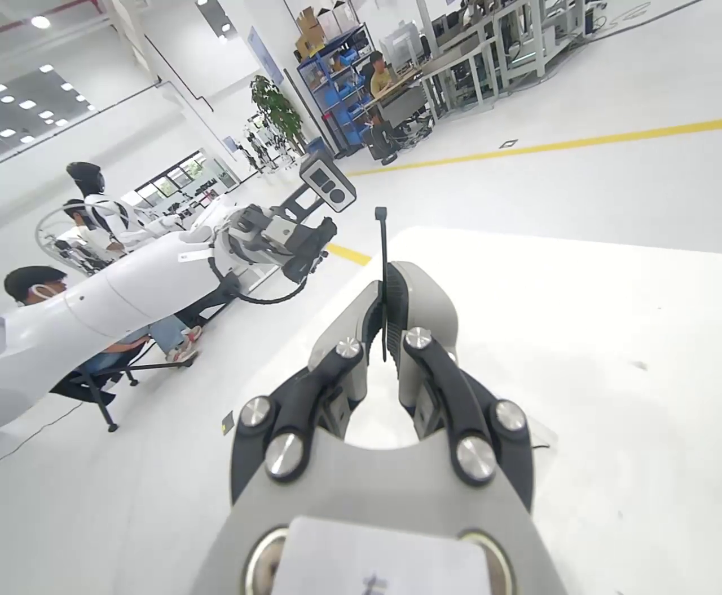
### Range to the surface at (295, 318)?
roughly 194 cm

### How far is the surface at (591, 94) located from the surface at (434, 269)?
roughly 283 cm

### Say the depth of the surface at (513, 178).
roughly 186 cm

